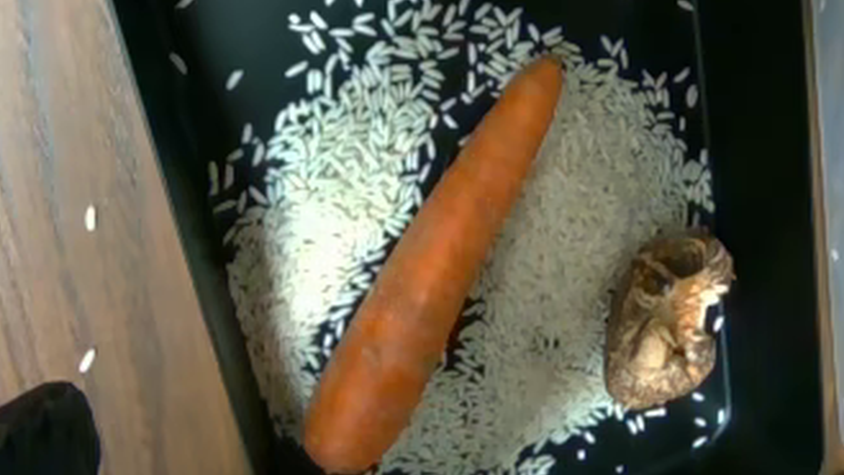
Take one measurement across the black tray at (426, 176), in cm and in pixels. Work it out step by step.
Real size ≈ 19.0 cm
Edges: (174, 202), (807, 137)
Size in the image = √((807 − 174)² + (202 − 137)²) = 636 px
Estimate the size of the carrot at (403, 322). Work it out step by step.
Real size ≈ 13.2 cm
Edges: (329, 472), (533, 63)
Size in the image = √((533 − 329)² + (472 − 63)²) = 457 px
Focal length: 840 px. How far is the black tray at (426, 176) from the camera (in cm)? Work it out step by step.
Distance = focal length × real size / size in the image = 840 × 19.0 / 636 = 25.1 cm
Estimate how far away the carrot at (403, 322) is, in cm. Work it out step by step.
Distance = focal length × real size / size in the image = 840 × 13.2 / 457 = 24.3 cm
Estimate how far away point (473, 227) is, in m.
0.24
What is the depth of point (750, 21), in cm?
26.6
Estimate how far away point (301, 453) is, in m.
0.26
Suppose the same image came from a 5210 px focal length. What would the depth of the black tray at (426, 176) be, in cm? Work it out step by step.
Distance = focal length × real size / size in the image = 5210 × 19.0 / 636 = 155.6 cm
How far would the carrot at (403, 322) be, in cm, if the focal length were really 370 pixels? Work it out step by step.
Distance = focal length × real size / size in the image = 370 × 13.2 / 457 = 10.7 cm
